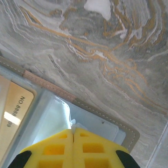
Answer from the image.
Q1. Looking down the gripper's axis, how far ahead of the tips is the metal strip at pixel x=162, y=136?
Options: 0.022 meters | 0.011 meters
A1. 0.011 meters

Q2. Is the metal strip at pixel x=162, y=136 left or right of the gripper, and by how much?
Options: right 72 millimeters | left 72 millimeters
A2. right 72 millimeters

